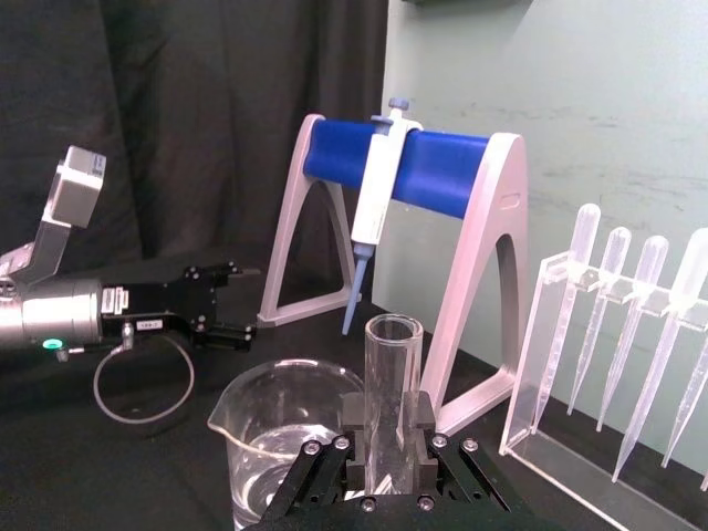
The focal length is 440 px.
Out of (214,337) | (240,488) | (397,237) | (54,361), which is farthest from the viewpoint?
(397,237)

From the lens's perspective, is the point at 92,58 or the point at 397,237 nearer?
the point at 92,58

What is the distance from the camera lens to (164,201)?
31.27 inches

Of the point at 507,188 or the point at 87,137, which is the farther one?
the point at 87,137

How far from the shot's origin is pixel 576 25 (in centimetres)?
62.9

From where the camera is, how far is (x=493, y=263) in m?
0.840

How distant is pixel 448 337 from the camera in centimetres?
36.8

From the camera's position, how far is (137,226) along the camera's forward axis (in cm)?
77.7

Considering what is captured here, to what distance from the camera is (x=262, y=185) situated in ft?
2.917

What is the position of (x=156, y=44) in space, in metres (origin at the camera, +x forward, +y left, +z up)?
(0.698, 0.318, 0.359)

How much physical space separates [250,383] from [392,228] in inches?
29.96

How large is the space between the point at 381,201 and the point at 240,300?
13.32 inches

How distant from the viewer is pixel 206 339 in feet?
1.301

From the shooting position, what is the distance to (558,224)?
725 millimetres

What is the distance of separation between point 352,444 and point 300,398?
0.620 ft

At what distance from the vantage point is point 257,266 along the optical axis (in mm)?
802

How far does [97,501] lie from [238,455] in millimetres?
182

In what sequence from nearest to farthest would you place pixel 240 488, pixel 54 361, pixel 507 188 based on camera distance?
pixel 240 488 < pixel 507 188 < pixel 54 361

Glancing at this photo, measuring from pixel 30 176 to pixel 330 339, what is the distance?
0.523 meters

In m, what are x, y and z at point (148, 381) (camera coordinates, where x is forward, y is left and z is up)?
(0.472, 0.222, -0.125)

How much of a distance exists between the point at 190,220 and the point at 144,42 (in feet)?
1.014

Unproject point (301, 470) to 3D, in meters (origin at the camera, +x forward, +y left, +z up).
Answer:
(0.127, 0.015, -0.060)

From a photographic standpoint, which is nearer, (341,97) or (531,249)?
(531,249)
